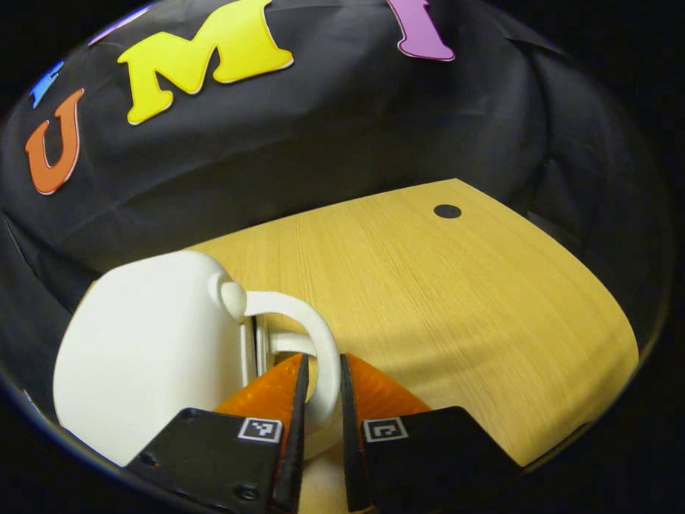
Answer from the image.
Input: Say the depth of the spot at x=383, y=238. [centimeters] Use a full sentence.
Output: The distance between the camera and the spot at x=383, y=238 comes out to 37.5 centimetres.
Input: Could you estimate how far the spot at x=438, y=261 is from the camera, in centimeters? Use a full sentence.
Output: The spot at x=438, y=261 appears at a camera distance of 31.2 centimetres.
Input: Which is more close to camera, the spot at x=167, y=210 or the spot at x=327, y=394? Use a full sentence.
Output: Checking the spot at x=167, y=210 against the spot at x=327, y=394, the one with less depth is the spot at x=327, y=394.
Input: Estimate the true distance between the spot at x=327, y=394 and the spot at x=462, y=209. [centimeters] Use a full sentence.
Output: Taking depth into account, the spot at x=327, y=394 and the spot at x=462, y=209 are 42.9 centimetres apart.
